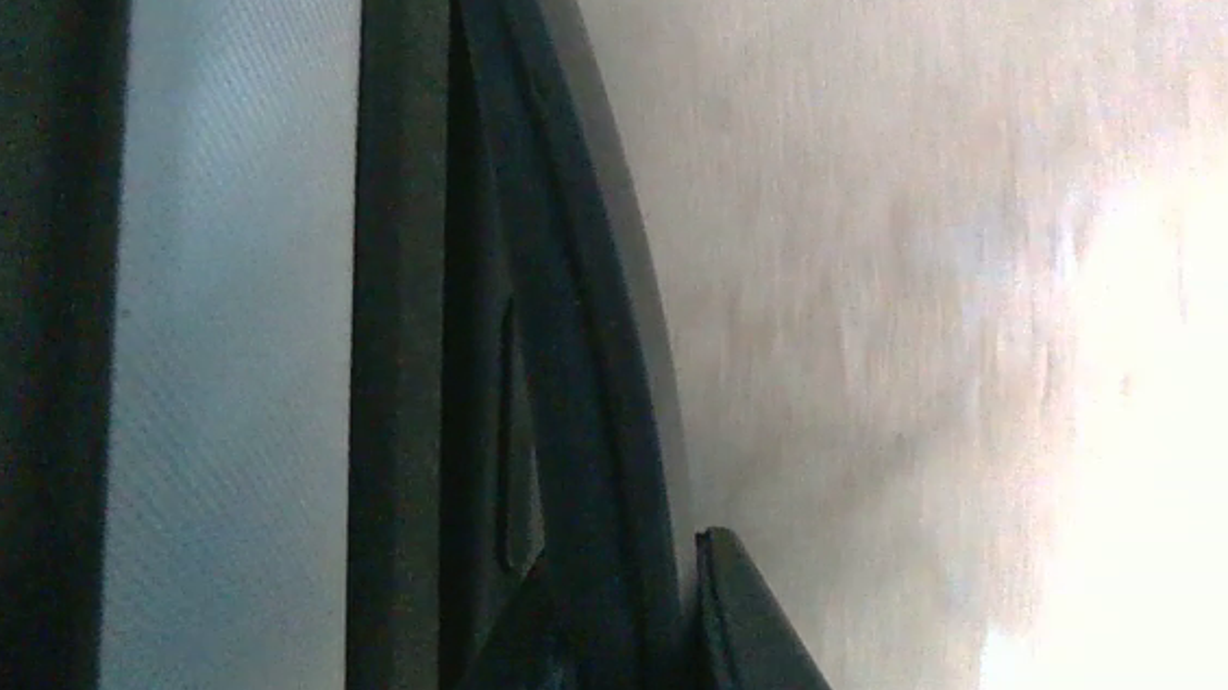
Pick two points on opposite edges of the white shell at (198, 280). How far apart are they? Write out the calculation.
Actual size ~ 2.8 cm
Edge pixels: (115, 278), (348, 286)
Size in pixels = sqrt((348 - 115)**2 + (286 - 278)**2) = 233 px
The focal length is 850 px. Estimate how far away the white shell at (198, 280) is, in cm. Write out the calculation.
Distance from the camera = focal length * actual size / size in pixels = 850 * 2.8 / 233 = 10.2 cm
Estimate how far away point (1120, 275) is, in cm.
11.7
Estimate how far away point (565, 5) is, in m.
0.075
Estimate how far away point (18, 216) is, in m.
0.081
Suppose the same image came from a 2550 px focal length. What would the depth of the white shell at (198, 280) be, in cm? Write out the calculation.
Distance from the camera = focal length * actual size / size in pixels = 2550 * 2.8 / 233 = 30.6 cm
